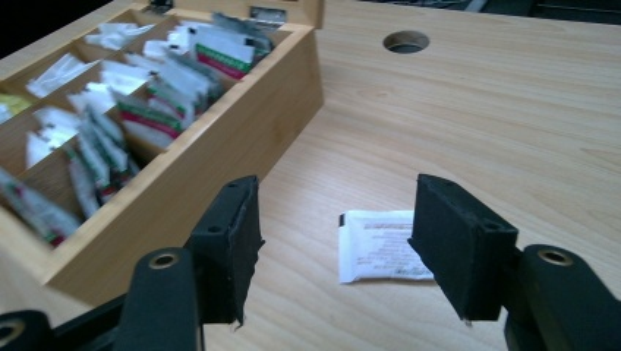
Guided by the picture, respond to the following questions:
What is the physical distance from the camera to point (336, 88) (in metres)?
0.322

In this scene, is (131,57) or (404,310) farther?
(131,57)

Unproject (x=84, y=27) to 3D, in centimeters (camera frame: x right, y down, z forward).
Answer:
(-37.5, -24.7, 52.4)

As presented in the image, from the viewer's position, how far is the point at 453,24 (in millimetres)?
371

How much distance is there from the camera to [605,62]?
0.296m

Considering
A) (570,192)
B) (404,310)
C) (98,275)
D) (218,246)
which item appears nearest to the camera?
(218,246)

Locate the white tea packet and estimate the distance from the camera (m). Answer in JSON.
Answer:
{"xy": [381, 243], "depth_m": 0.204}

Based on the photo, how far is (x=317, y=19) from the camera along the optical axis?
0.250 meters

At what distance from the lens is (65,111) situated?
0.240 metres

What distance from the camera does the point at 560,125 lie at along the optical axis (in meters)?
0.253

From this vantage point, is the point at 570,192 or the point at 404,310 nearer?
the point at 404,310

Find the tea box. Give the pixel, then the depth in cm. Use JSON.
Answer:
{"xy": [242, 123], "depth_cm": 21.3}

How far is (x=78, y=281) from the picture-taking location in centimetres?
14.9

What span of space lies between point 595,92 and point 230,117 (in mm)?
306

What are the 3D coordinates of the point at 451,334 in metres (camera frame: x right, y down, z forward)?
(0.076, 0.086, 0.170)

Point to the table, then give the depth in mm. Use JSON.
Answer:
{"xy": [514, 110], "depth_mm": 269}

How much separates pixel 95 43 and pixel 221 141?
0.694 feet

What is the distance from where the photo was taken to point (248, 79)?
213 mm

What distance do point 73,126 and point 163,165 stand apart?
0.101 m

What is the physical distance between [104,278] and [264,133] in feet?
0.441
